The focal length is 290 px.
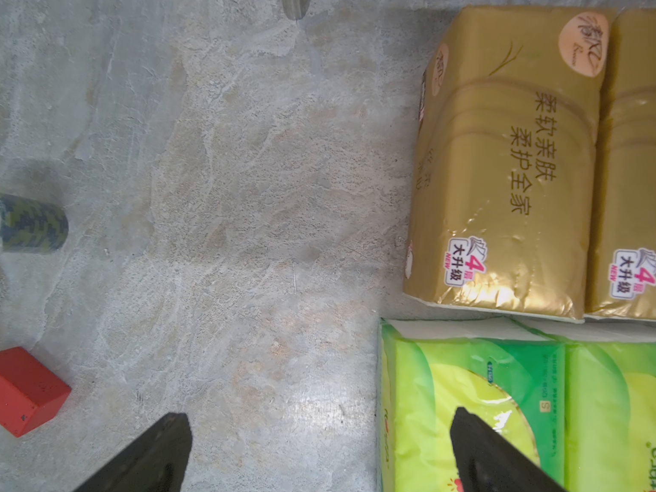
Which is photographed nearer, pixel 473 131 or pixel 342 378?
pixel 473 131

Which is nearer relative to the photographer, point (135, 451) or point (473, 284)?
point (135, 451)

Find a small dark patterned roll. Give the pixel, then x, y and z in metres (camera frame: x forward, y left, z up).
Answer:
(12, 220), at (0.191, 0.213, 0.016)

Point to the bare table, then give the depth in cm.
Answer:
(233, 214), 22.7 cm

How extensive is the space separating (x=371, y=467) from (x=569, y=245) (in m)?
0.197

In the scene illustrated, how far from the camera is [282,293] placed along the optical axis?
224 millimetres

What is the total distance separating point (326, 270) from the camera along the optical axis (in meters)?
0.224

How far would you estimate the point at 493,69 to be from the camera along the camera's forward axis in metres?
0.161

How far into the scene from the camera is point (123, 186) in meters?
0.230

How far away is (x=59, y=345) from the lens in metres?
0.227

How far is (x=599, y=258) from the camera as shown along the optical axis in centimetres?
16.2

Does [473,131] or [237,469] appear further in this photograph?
[237,469]

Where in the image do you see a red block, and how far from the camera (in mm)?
[14, 389], 200 mm

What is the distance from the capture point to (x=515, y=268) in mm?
154

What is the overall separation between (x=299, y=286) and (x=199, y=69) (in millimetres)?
179

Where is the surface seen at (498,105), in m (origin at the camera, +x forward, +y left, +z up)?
(0.160, -0.092, 0.071)

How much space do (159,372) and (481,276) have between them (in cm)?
24.1

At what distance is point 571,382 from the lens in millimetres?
157

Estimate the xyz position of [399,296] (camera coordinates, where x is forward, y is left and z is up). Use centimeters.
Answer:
(22.2, -5.5, -3.7)

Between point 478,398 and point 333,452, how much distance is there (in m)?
0.124
